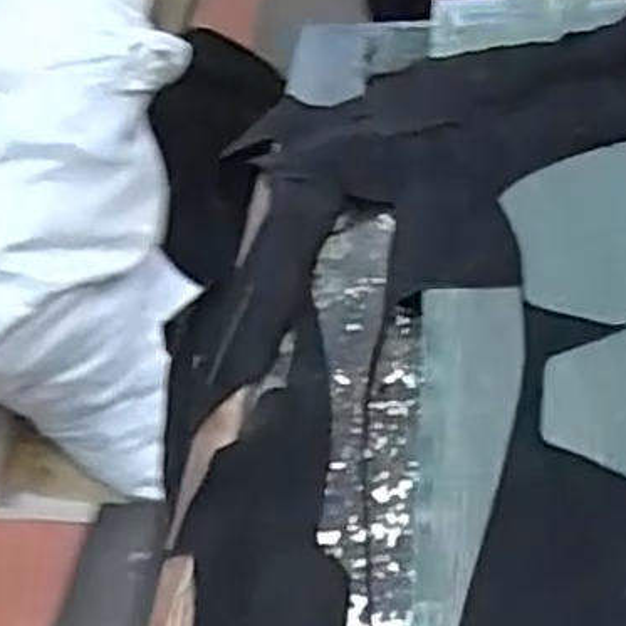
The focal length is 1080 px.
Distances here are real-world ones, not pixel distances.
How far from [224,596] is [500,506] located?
0.538 feet

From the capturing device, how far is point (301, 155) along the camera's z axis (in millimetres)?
917

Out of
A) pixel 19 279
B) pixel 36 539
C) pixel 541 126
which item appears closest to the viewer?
pixel 541 126

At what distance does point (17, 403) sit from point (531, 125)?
132.7 centimetres

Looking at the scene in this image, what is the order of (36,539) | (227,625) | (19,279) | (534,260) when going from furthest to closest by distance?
(36,539) → (19,279) → (534,260) → (227,625)

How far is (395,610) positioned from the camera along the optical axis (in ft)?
1.975

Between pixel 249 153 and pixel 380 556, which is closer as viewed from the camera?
pixel 380 556

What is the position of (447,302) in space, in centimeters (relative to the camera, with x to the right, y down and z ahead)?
(9.4, -0.7, 75.0)

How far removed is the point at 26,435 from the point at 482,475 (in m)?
1.734

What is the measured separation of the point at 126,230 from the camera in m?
1.682

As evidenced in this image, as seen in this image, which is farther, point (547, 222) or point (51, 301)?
point (51, 301)

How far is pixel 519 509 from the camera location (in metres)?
0.604

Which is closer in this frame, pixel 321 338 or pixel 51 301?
pixel 321 338

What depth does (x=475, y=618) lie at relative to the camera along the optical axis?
1.823ft

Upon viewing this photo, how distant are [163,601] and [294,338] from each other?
8.83 inches

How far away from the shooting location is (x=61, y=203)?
1.610 m

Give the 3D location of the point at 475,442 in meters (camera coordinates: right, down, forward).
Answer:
(0.098, 0.077, 0.643)

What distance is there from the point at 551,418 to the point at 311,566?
0.543 ft

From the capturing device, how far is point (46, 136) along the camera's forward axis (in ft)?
5.104

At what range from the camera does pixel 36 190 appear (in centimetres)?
160.1

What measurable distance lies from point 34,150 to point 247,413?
0.960 m

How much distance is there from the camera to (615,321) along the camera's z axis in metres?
0.703

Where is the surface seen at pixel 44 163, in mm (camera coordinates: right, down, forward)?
(-380, -215, 1579)
